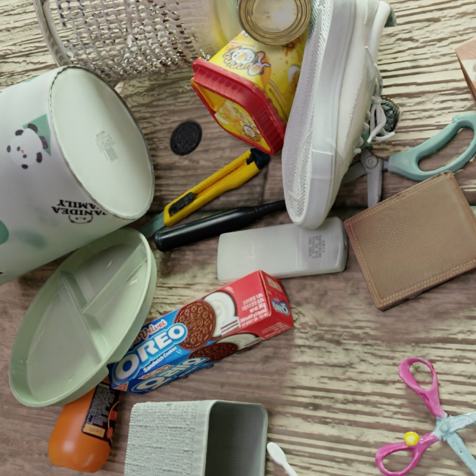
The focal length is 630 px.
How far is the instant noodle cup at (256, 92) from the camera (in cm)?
70.1
